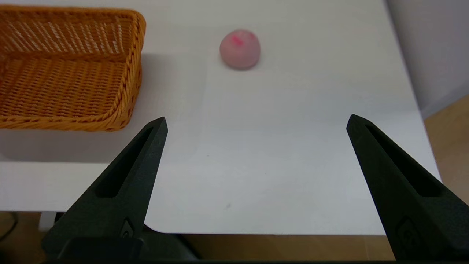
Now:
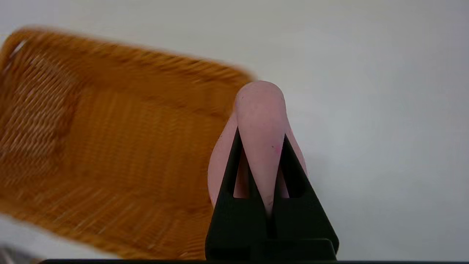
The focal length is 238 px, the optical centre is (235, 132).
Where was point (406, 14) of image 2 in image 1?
out of view
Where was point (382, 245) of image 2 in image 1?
[264, 129]
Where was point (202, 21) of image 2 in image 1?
hidden
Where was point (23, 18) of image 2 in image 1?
out of view
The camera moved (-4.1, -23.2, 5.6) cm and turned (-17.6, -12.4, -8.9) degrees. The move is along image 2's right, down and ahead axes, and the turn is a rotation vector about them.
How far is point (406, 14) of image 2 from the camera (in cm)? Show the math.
Same point in image 1: out of view, so can't triangulate
Estimated depth ≈ 29.7 cm
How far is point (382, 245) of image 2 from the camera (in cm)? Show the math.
Same point in image 1: (264, 129)
Lens distortion: small
Without the rotation = (264, 129) rotated by (17.6, 12.4, 8.9) degrees = (328, 60)
Parallax in y = 60 − 245 = -185 px
Pixels from centre = 60 − 132 = -72 px
Depth = (focal length × move down − pixels from centre × move ahead) / parallax = (238 × (-23.2) − (-72) × 5.6) / (-185) = (-5521.6 − (-403.2)) / (-185) = -5118.4 / (-185) = 27.7 cm
